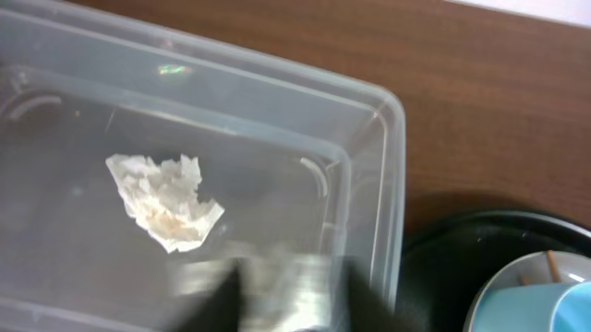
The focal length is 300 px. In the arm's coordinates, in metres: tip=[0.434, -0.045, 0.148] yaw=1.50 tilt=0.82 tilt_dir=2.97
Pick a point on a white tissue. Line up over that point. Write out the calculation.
White tissue: pixel (157, 188)
Going straight down, the gripper lands at: (272, 276)
Gap right in the picture ≈ -0.086 m
Gap up in the picture ≈ 0.057 m
Picture right, in the arm's axes = (cos(yaw), sin(yaw)) = (cos(1.50), sin(1.50)) = (0.071, 0.997)
Picture up, in the arm's axes = (-sin(yaw), cos(yaw)) = (-0.997, 0.071)
Move = gap right · picture right + gap up · picture up = -0.086 · (0.071, 0.997) + 0.057 · (-0.997, 0.071) = (-0.063, -0.082) m
Target = tip + move = (0.434, -0.045) + (-0.063, -0.082) = (0.371, -0.127) m
Length of the move = √((-0.063)² + (-0.082)²) = 0.103 m
Lined up before the move (within 0.02 m)? 0.103 ≥ 0.02, so no
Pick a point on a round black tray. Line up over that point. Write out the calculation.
Round black tray: pixel (454, 256)
Going straight down, the gripper lands at: (272, 276)
Gap right in the picture ≈ 0.158 m
Gap up in the picture ≈ 0.016 m
Picture right, in the arm's axes = (cos(yaw), sin(yaw)) = (cos(1.50), sin(1.50)) = (0.071, 0.997)
Picture up, in the arm's axes = (-sin(yaw), cos(yaw)) = (-0.997, 0.071)
Move = gap right · picture right + gap up · picture up = 0.158 · (0.071, 0.997) + 0.016 · (-0.997, 0.071) = (-0.005, 0.159) m
Target = tip + move = (0.434, -0.045) + (-0.005, 0.159) = (0.429, 0.114) m
Length of the move = √((-0.005)² + 0.159²) = 0.159 m
Lined up before the move (within 0.02 m)? 0.159 ≥ 0.02, so no
